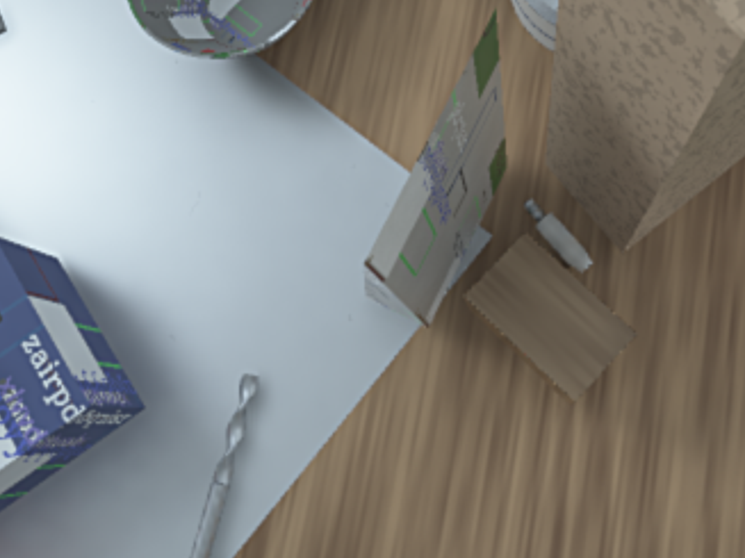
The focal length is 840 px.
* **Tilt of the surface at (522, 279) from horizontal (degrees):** 0
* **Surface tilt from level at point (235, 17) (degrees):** 0
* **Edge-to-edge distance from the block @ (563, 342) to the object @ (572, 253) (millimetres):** 8
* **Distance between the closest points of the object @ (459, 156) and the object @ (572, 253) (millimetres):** 15
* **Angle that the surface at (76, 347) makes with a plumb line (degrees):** 0
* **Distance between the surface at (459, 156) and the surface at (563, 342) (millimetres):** 91
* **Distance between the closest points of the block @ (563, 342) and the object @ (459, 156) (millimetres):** 13
